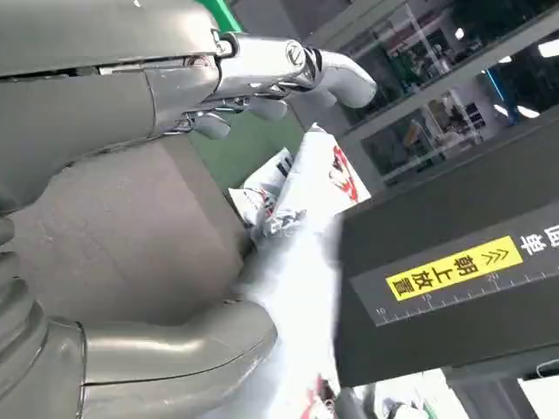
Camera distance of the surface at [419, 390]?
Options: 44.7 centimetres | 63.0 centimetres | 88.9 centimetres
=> 44.7 centimetres
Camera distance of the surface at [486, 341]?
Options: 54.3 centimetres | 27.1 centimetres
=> 27.1 centimetres
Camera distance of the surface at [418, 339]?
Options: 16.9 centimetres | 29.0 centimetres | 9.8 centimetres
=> 29.0 centimetres
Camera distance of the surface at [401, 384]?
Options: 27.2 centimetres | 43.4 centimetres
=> 43.4 centimetres
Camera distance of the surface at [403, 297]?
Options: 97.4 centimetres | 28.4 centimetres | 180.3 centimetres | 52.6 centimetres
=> 28.4 centimetres
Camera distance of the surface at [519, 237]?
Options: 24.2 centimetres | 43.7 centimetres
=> 24.2 centimetres
